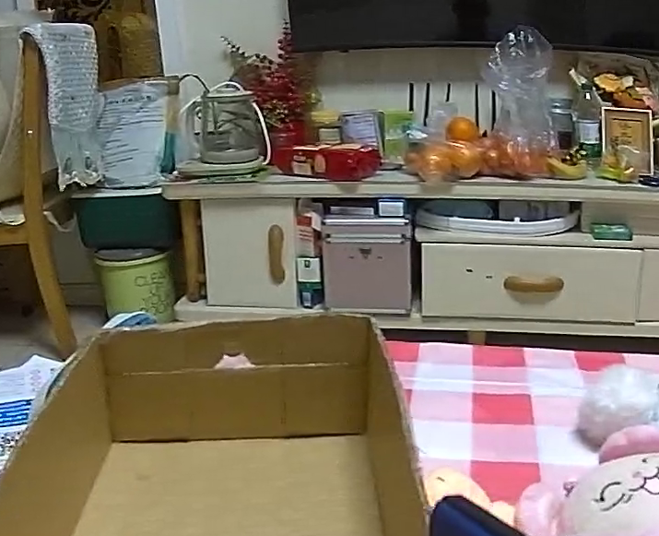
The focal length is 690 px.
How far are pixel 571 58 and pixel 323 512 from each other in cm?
145.6

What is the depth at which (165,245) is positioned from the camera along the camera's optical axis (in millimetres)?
1653

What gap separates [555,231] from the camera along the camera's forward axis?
1.454 metres

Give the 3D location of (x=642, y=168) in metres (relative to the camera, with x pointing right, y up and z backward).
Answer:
(0.712, 0.233, -1.430)

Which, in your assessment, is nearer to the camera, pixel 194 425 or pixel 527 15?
pixel 194 425

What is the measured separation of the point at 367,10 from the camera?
5.155ft

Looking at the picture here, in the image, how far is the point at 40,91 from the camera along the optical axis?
54.22 inches

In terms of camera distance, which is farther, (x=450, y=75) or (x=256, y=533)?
(x=450, y=75)

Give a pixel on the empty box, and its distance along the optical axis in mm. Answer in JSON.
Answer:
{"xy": [213, 496], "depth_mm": 425}

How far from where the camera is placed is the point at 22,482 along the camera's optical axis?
308mm

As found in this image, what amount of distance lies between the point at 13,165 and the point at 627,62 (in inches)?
58.47

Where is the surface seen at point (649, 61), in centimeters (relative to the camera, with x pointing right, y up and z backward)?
(80.5, 51.6, -152.3)

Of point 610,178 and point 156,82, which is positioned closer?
point 610,178

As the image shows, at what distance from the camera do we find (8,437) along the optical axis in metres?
0.660

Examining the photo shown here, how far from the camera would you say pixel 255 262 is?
157.2cm

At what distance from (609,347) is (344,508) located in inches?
50.15

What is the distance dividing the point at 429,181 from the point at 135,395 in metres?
1.062

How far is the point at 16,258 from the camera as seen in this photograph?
1834 mm
